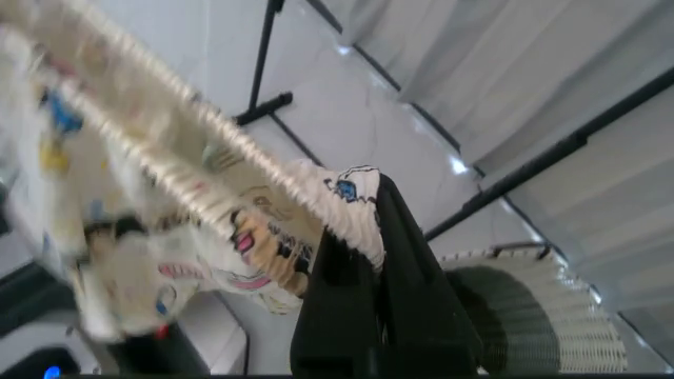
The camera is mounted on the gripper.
the spot at pixel (x=171, y=50) range from camera:
1.28 m.
true distance the spot at pixel (x=500, y=22) to the spot at pixel (x=524, y=302):
0.95 m.
depth at the spot at pixel (x=595, y=203):
1.24 m.
the spot at pixel (x=210, y=63) observed depth:
1.32 m.
